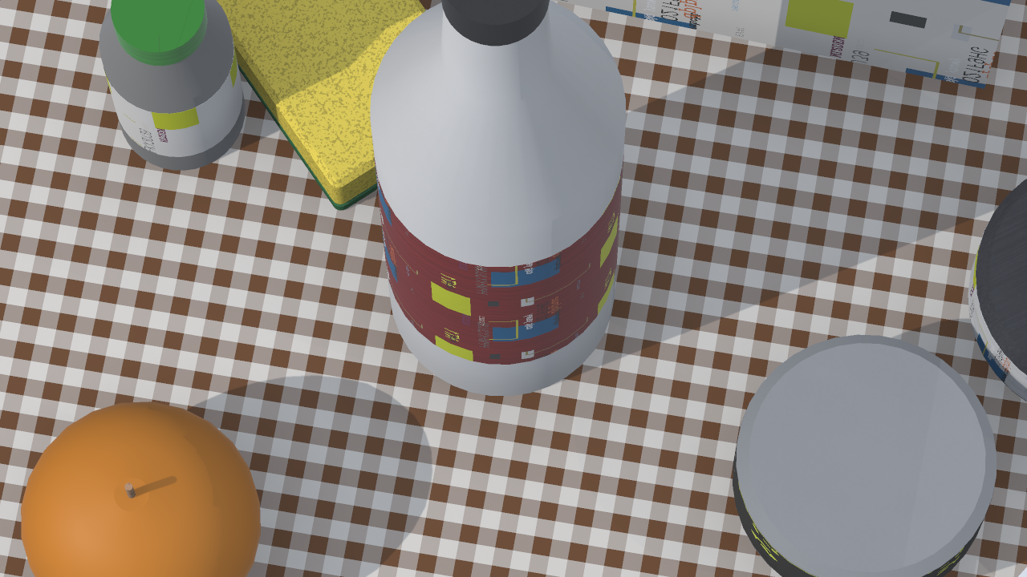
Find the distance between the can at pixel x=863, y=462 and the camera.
About 4.6 ft from the camera.
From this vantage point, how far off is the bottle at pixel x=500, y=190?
About 4.2 ft.
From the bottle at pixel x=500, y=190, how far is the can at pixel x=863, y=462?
Roughly 0.7 ft in a straight line.
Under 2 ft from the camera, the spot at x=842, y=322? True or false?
False.
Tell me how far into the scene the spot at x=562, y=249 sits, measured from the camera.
That's 4.3 ft.
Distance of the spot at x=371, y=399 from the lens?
The spot at x=371, y=399 sits about 4.8 ft away.
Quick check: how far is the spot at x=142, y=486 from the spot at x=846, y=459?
I'd say 0.8 ft.
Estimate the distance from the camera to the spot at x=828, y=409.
It's roughly 4.7 ft from the lens.
